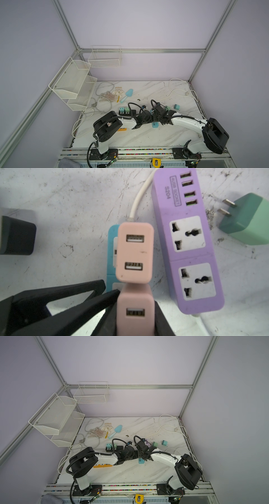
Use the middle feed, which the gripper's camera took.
Of the pair the loose green charger located at (249, 220) and the spot at (68, 328), the one farther out is the loose green charger located at (249, 220).
The purple power strip located at (188, 241) has a depth from the camera of 11 cm.
In this image, the depth of the gripped-end pink plug located at (135, 312) is roughly 7 cm.
The z-distance from the camera to the scuffed white marble-pattern worktop located at (56, 195) is 16 cm.
The estimated depth of the spot at (147, 227) from the camera is 7 cm.
The difference in camera distance, the spot at (55, 248) minus the spot at (107, 316), is 9 cm.
